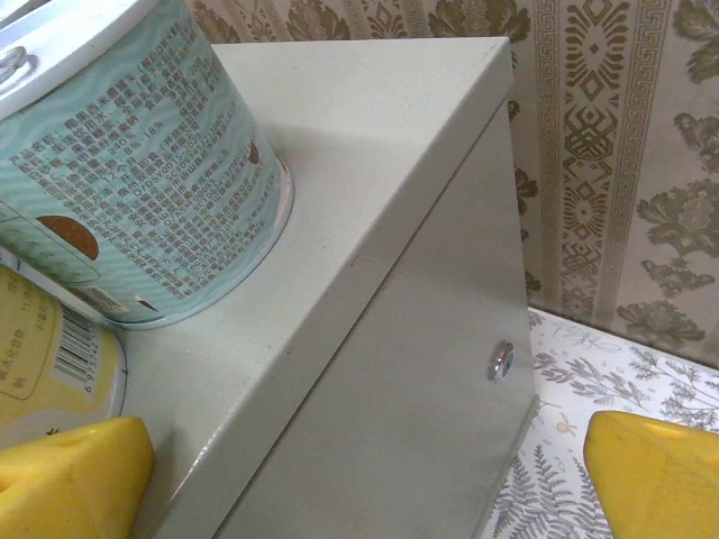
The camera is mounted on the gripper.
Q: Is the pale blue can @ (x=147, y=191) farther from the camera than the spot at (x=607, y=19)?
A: Nope.
